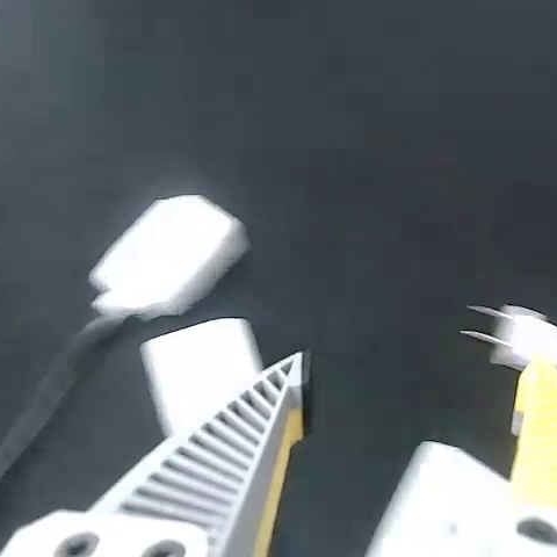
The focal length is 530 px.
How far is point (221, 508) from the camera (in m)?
0.08
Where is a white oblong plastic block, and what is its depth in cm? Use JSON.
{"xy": [185, 243], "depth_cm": 23.3}
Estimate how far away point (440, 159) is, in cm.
29.2
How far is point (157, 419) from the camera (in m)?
0.21
